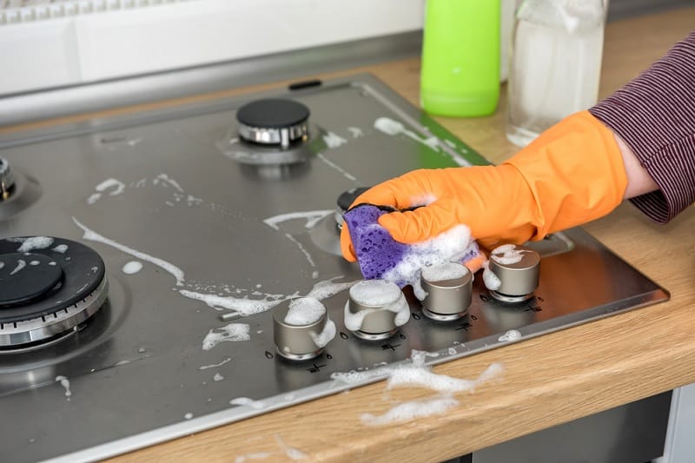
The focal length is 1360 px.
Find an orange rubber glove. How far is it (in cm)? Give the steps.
Position in the image: (510, 189)
Endpoints: (340, 234), (622, 163)
Apparent size = sqrt((622 - 340)^2 + (234 - 163)^2) = 291 px
True size ≈ 23.0 cm
Depth = focal length * true size / apparent size = 1360 * 23.0 / 291 = 107.5 cm
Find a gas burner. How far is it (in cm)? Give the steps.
Position in the image: (272, 136)
Endpoints: (217, 142), (322, 131)
Apparent size = sqrt((322 - 217)^2 + (142 - 131)^2) = 106 px
True size ≈ 10.0 cm
Depth = focal length * true size / apparent size = 1360 * 10.0 / 106 = 128.3 cm
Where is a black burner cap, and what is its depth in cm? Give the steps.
Position in the image: (273, 113)
Endpoints: (236, 115), (308, 112)
Apparent size = sqrt((308 - 236)^2 + (115 - 112)^2) = 72 px
True size ≈ 6.9 cm
Depth = focal length * true size / apparent size = 1360 * 6.9 / 72 = 130.3 cm
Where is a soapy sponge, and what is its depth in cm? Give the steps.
Position in the image: (404, 254)
Endpoints: (350, 237), (484, 260)
Apparent size = sqrt((484 - 350)^2 + (260 - 237)^2) = 136 px
True size ≈ 10.2 cm
Depth = focal length * true size / apparent size = 1360 * 10.2 / 136 = 102.0 cm
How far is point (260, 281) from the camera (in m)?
1.058
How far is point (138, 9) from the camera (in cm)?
135.0
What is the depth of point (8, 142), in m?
1.305
